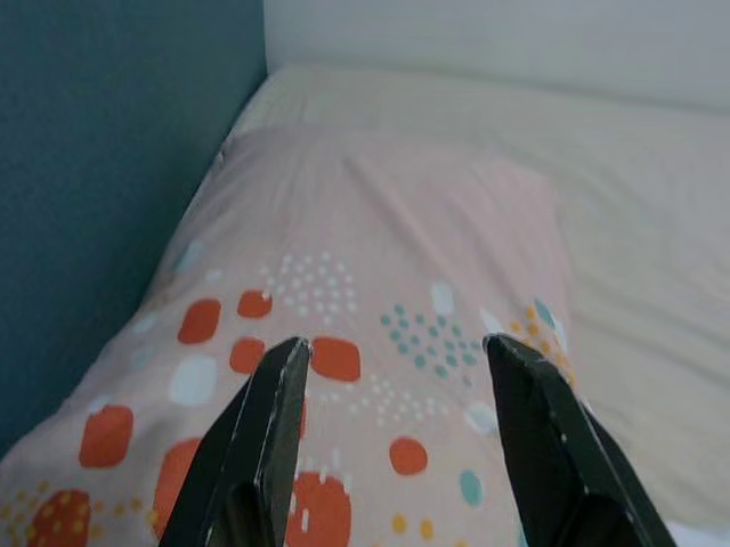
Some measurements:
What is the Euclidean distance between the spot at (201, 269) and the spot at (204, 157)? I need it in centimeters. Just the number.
29.5
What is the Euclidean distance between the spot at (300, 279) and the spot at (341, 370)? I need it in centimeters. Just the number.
7.1
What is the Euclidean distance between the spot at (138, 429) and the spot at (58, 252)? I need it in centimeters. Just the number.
17.7
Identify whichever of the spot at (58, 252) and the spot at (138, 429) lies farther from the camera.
spot at (58, 252)
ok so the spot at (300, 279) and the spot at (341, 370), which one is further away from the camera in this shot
spot at (300, 279)
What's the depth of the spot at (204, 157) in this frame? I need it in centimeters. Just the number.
55.2
